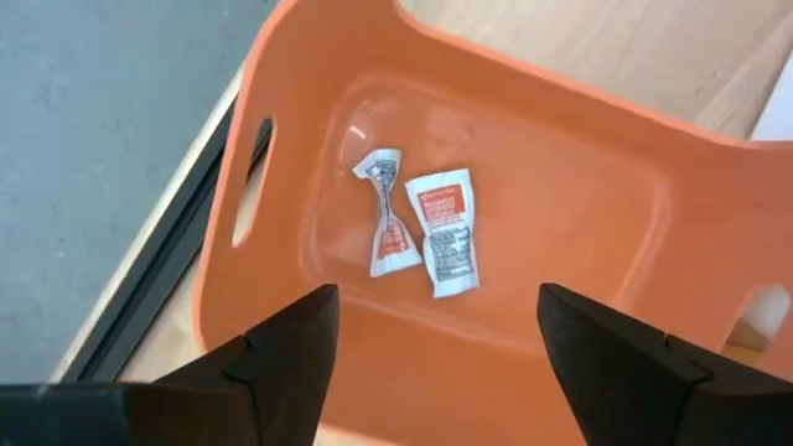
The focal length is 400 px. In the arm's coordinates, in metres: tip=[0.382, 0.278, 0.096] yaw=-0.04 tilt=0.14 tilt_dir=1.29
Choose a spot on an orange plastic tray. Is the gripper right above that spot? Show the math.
Orange plastic tray: pixel (582, 212)
Going straight down, the gripper lands at: (415, 228)
Offset right in the picture: about 0.083 m
Offset up in the picture: about 0.007 m
Picture right, in the arm's axes = (cos(yaw), sin(yaw)) = (cos(-0.04), sin(-0.04)) = (0.999, -0.040)
Picture up, in the arm's axes = (-sin(yaw), cos(yaw)) = (0.040, 0.999)
Move = offset right * picture right + offset up * picture up = 0.083 * (0.999, -0.040) + 0.007 * (0.040, 0.999) = (0.083, 0.004) m
Goal = tip + move = (0.382, 0.278) + (0.083, 0.004) = (0.465, 0.282) m
Distance to move = sqrt(0.083^2 + 0.004^2) = 0.083 m
Lined up (within 0.02 m)? 0.083 >= 0.02, so no
